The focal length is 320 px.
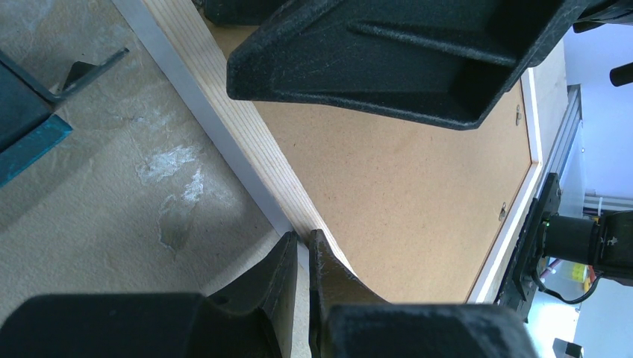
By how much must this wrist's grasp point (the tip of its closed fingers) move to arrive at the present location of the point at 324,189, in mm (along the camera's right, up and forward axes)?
(9, 21, 20)

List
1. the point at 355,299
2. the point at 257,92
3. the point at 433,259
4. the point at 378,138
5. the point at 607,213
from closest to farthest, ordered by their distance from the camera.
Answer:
the point at 355,299 → the point at 257,92 → the point at 378,138 → the point at 433,259 → the point at 607,213

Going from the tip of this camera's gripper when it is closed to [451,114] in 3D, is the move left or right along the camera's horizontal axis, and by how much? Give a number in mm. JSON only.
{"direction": "right", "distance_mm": 50}

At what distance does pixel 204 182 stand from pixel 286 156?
0.124ft

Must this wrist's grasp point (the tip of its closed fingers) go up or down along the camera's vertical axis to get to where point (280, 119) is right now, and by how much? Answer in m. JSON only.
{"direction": "up", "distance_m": 0.053}

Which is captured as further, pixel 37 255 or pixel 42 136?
pixel 37 255

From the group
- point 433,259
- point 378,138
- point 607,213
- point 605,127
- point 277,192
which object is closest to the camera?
point 277,192

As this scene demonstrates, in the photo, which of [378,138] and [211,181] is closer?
[211,181]

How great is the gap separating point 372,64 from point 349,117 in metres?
0.083

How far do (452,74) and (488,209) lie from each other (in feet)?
0.859

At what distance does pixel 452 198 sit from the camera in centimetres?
26.5

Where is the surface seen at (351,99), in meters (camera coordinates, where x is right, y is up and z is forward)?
(0.009, 0.025, 0.096)

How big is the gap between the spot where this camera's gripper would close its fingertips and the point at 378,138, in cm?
8.0

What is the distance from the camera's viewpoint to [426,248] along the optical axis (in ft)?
0.804

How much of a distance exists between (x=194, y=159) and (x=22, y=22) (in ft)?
0.208

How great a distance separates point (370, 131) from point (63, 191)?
14.5 centimetres

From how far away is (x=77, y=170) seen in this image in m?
0.104

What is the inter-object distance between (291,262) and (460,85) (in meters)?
0.081

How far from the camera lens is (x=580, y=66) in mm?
539

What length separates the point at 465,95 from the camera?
0.339 feet

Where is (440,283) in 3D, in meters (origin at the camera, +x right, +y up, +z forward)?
(0.099, -0.085, 0.266)

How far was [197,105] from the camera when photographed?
12.1cm

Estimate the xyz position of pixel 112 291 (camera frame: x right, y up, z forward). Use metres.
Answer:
(-0.075, -0.039, 0.114)

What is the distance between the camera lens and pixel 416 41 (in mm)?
85

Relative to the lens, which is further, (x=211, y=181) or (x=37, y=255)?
(x=211, y=181)

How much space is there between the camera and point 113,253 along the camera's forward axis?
11.3cm

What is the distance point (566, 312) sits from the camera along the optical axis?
0.734m
